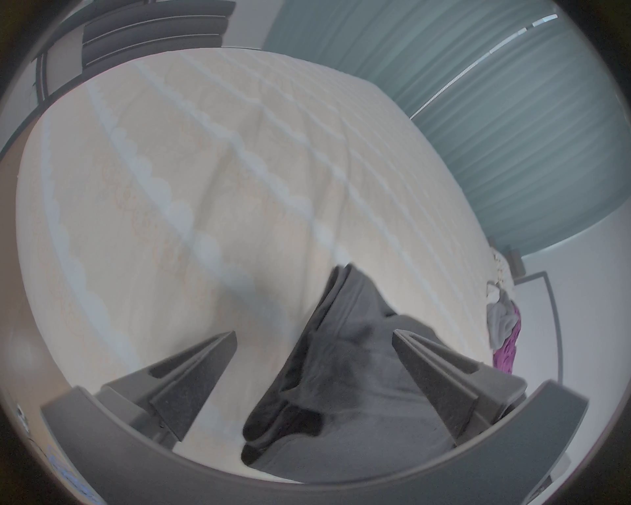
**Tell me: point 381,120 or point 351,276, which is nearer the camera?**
Point 351,276

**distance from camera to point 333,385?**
101 millimeters

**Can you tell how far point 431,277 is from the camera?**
231 millimeters

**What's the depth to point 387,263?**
182 millimeters

